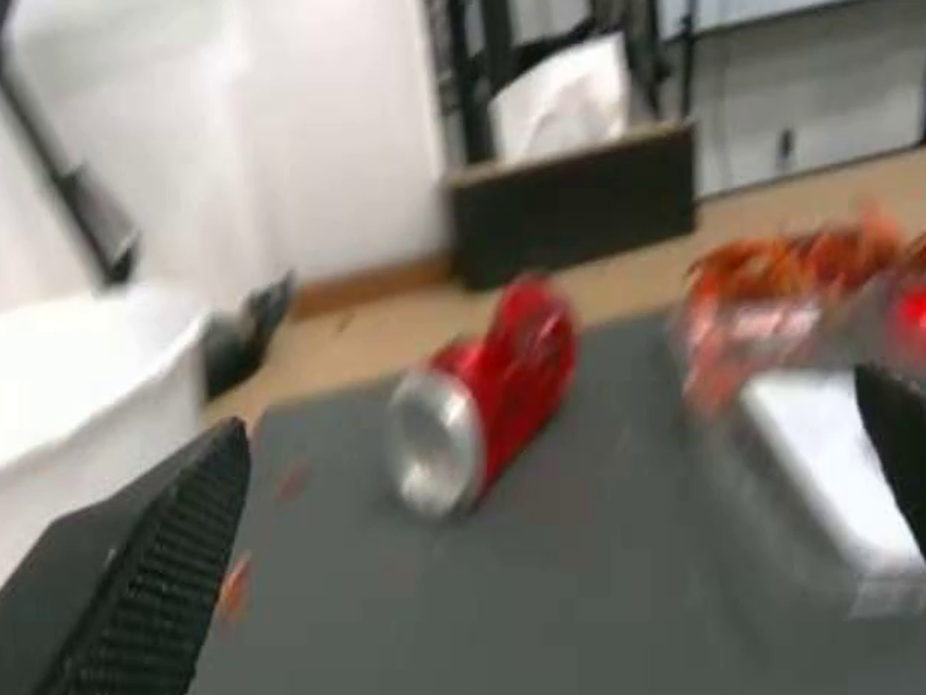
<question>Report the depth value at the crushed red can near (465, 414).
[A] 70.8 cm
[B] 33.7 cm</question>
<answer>[B] 33.7 cm</answer>
